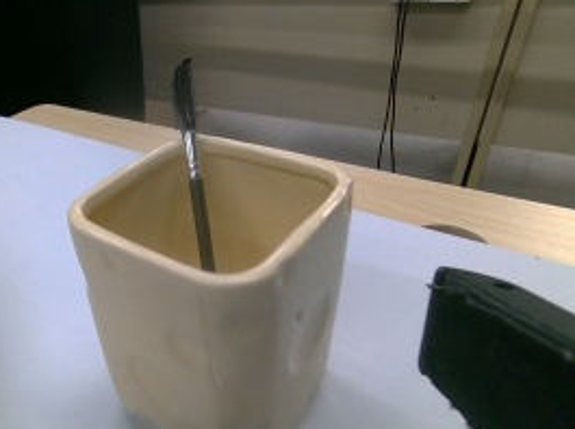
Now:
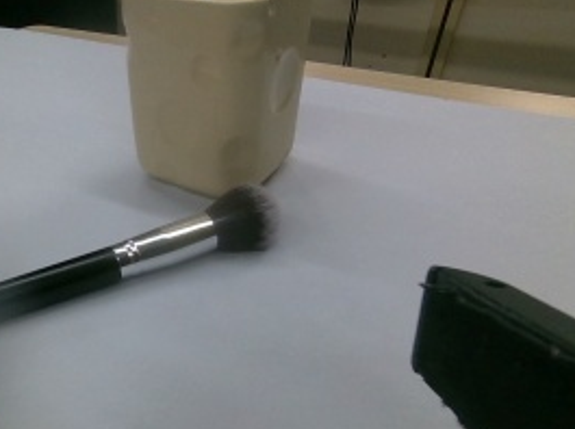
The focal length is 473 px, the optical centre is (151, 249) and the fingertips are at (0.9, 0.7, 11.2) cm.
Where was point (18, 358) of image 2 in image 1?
out of view
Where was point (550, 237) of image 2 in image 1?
out of view
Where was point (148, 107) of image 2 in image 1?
[118, 350]
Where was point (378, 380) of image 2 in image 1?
out of view
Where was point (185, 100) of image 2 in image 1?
[163, 367]
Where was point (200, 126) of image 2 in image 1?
[186, 400]
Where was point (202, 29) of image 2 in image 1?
[177, 302]
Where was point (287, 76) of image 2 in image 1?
[315, 320]
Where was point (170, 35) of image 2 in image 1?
[135, 292]
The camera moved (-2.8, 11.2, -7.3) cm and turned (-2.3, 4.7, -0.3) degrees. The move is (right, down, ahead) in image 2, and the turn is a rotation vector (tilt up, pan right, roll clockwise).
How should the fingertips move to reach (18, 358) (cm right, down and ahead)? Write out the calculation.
In image 1: out of view, so can't triangulate
Depth ≈ 19.8 cm
Right of the camera = (x - centre x) · depth / focal length = (18 - 151) · 19.8 / 473 = -5.6 cm
Down from the camera = (y - centre y) · depth / focal length = (358 - 249) · 19.8 / 473 = 4.6 cm
From the fingertips = (right, down, depth) - fingertips = (-5.6, 4.6, 19.8) - (0.9, 0.7, 11.2) = (-6.5, 3.9, 8.6) cm
Between the fingers? no
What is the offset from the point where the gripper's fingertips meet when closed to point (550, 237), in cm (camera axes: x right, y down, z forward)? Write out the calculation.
In image 1: out of view, so can't triangulate
Depth ≈ 23.0 cm
Right of the camera ≈ 19.6 cm
Down from the camera ≈ -0.6 cm
From the fingertips = (right, down, depth) - fingertips = (19.6, -0.6, 23.0) - (0.9, 0.7, 11.2) = (18.7, -1.3, 11.8) cm
Between the fingers? no
